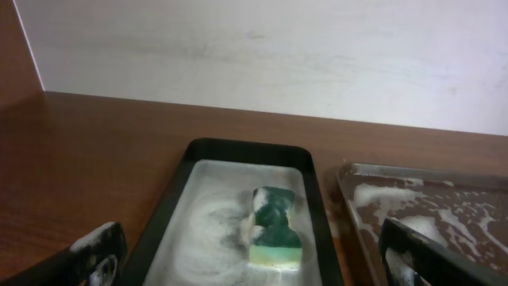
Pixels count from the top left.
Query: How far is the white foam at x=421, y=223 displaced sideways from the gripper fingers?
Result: 22.2 centimetres to the right
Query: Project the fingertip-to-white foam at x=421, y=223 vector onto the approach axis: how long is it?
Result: about 18.8 centimetres
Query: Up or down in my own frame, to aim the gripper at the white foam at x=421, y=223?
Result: down
